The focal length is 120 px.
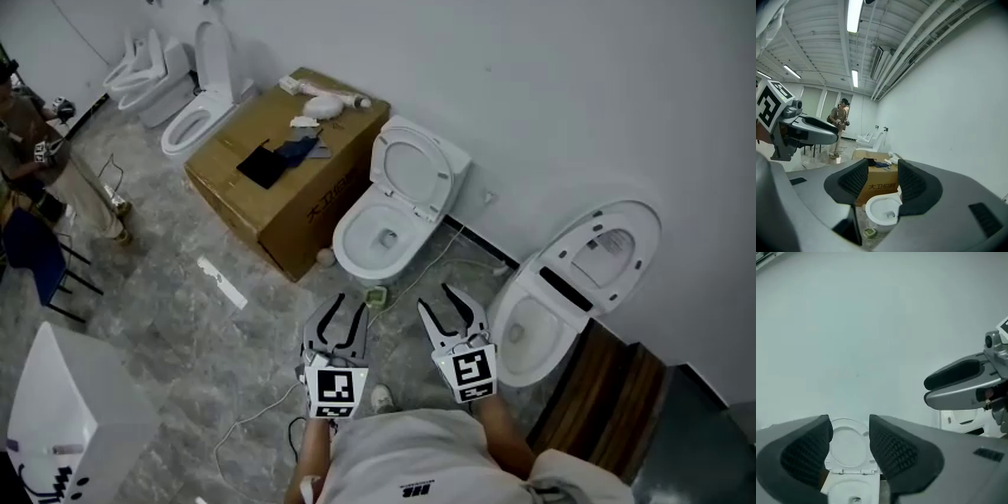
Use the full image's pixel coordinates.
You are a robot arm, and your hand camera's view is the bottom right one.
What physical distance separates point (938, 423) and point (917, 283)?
1.09 m

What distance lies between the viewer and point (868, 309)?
896mm

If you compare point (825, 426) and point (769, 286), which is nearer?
point (825, 426)

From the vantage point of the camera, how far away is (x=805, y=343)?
888 millimetres

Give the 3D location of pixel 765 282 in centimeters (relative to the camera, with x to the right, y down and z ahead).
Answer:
(-127.3, -105.1, 74.0)

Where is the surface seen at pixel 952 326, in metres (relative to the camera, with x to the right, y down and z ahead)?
(0.601, -0.393, 0.965)

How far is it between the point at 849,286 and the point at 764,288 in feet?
3.44

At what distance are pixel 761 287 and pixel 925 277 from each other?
1.78 m

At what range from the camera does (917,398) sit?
1014mm

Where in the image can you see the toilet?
[848, 497]

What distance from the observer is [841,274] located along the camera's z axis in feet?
2.72

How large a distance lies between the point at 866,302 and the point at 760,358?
1188 millimetres

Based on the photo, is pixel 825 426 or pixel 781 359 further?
pixel 781 359

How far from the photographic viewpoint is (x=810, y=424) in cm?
8.9

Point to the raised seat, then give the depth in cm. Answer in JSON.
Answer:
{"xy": [848, 442], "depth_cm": 78.5}

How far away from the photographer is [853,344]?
0.92 meters

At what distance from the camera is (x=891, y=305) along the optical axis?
90.6cm

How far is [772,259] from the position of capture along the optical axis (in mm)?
691
